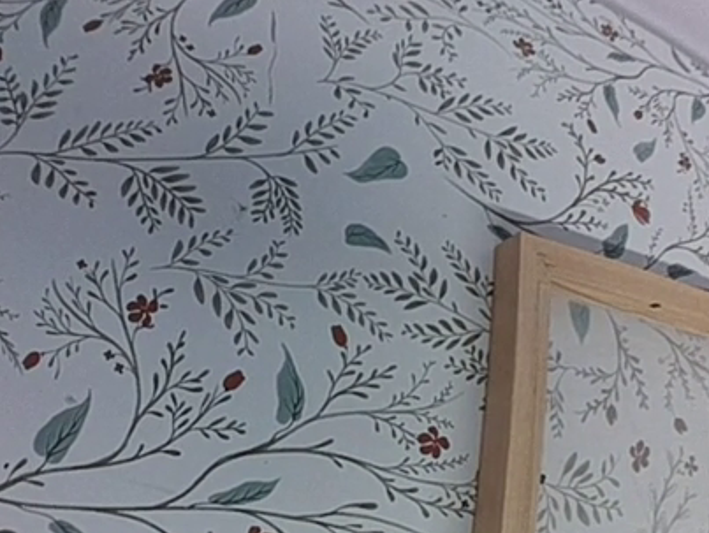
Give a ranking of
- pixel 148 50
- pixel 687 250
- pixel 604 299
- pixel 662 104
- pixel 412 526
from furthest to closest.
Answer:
pixel 662 104
pixel 687 250
pixel 604 299
pixel 148 50
pixel 412 526

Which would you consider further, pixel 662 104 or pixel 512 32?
pixel 662 104

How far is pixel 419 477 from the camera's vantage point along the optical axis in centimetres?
25.2

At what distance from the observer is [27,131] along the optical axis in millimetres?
243

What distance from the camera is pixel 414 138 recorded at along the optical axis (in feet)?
0.998

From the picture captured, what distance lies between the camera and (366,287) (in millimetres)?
272

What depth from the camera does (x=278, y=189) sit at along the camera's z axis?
10.74 inches

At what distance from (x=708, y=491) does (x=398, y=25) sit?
13.15 inches

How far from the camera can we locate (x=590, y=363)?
0.979ft

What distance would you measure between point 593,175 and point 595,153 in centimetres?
1.6

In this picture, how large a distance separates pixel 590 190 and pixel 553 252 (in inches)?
3.16

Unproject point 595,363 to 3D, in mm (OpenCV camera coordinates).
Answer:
(128, 51, 299)

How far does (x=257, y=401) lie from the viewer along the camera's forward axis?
0.793 feet

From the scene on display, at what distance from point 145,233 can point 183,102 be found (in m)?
0.067

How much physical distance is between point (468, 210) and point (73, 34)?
8.69 inches

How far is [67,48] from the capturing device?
0.260 metres

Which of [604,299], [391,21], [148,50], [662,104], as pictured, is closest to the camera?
[148,50]

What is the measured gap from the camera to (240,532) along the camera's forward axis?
0.223 m

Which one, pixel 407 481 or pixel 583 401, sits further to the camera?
pixel 583 401

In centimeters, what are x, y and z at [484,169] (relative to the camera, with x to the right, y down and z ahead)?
(6.9, -5.2, 31.3)

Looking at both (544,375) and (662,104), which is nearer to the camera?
(544,375)

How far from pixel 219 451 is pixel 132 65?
0.183m

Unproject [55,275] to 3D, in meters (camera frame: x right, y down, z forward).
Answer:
(-0.125, 0.002, 0.230)
